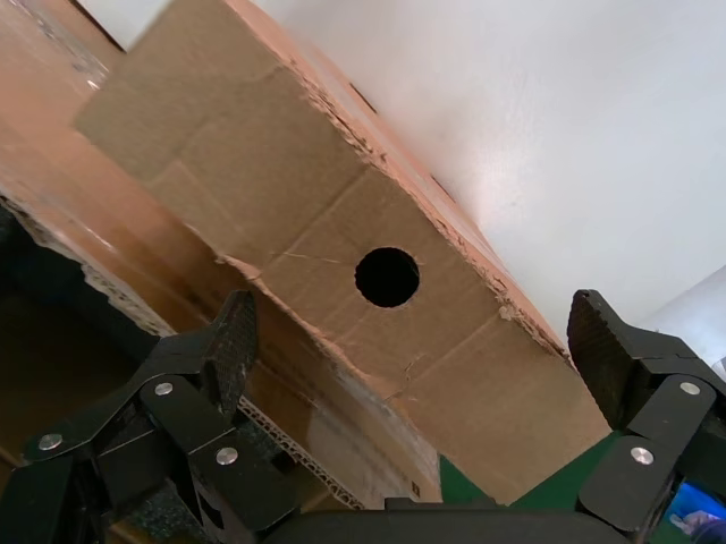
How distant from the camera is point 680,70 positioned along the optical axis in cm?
35.5

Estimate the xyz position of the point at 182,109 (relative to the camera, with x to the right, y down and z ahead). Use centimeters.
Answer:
(-4.6, -4.1, 12.7)

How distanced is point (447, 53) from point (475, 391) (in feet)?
0.897

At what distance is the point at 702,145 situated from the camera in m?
0.377

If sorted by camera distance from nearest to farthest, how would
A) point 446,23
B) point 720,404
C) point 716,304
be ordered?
point 720,404 → point 446,23 → point 716,304

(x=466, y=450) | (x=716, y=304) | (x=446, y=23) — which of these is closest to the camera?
(x=466, y=450)

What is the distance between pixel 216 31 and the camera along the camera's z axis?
0.393ft

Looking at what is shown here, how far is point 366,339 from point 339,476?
111 mm

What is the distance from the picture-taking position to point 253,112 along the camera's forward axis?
0.126 m

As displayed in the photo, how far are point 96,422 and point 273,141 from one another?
0.077m

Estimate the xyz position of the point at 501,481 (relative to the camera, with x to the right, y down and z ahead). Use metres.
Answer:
(0.048, 0.073, 0.169)

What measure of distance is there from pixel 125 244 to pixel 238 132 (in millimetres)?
112

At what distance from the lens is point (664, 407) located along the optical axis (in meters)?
0.096

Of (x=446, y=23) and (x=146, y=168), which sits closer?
(x=146, y=168)

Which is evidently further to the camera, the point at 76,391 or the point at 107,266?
the point at 76,391

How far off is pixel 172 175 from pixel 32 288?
1.260 feet

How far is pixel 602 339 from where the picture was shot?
0.439 ft

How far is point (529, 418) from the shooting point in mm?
160

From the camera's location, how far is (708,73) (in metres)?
0.355

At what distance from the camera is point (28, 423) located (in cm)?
41.8

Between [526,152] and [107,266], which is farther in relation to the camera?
[526,152]

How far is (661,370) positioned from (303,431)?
161 millimetres

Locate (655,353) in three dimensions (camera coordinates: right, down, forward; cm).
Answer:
(7.2, 2.0, 11.9)
